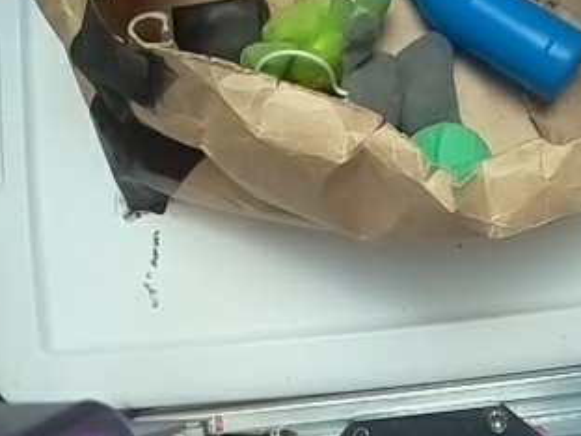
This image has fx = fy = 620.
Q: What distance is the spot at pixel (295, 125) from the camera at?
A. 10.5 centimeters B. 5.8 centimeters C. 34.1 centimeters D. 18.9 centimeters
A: D. 18.9 centimeters
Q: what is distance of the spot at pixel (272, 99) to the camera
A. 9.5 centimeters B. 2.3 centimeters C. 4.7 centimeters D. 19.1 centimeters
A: D. 19.1 centimeters
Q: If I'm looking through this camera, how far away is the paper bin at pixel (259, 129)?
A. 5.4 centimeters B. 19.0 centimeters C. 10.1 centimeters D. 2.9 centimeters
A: B. 19.0 centimeters
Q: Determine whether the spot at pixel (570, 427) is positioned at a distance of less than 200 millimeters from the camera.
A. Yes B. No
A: B. No
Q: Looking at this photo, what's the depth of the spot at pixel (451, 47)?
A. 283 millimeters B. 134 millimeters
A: A. 283 millimeters
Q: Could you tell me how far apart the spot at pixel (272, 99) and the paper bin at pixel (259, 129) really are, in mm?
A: 10 millimeters.
